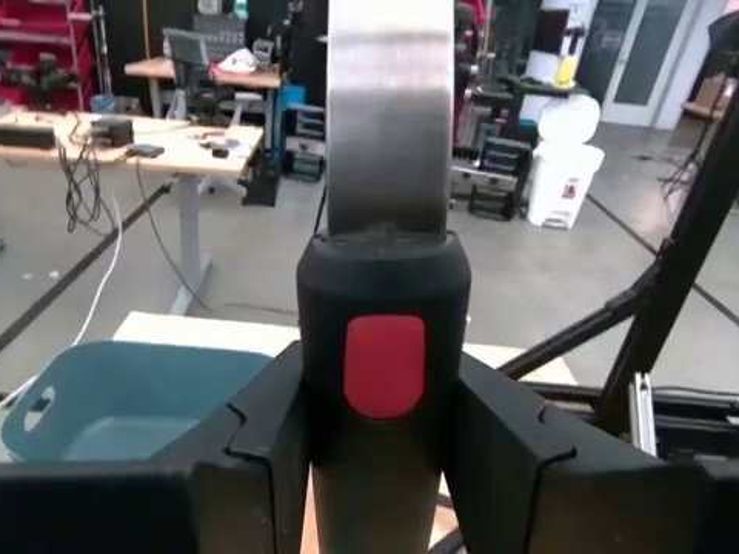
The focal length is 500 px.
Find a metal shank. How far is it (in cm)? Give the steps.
Location: (390, 36)
Opposite edges: (327, 116), (451, 116)
Size in the image = 451 - 327 = 124 px
True size ~ 1.9 cm
Depth = focal length * true size / size in the image = 500 * 1.9 / 124 = 7.7 cm
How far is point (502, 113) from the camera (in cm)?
368.0
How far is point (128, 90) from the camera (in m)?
4.737
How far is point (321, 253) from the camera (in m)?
0.077
